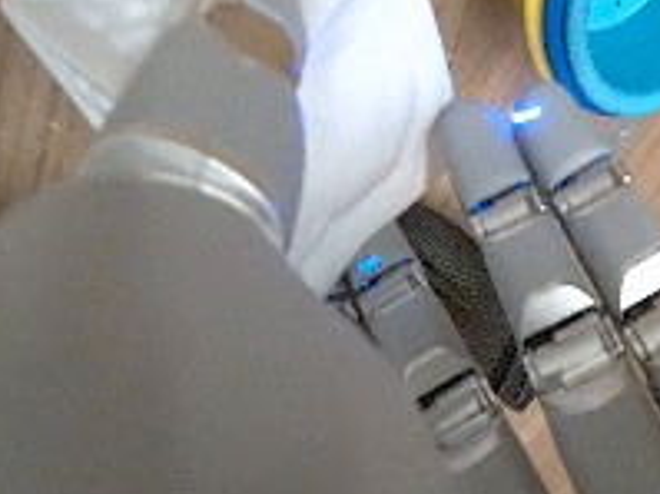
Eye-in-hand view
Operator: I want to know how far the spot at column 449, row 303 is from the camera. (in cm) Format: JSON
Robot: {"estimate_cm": 29.6}
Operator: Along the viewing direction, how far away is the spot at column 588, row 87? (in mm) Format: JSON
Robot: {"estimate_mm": 243}
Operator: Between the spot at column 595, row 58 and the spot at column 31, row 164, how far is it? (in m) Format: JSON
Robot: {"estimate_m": 0.187}
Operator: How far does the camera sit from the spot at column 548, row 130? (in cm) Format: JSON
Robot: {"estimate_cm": 14.4}
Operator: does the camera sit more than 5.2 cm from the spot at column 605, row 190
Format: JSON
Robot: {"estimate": true}
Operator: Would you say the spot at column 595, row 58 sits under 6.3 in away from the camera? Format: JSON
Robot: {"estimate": false}
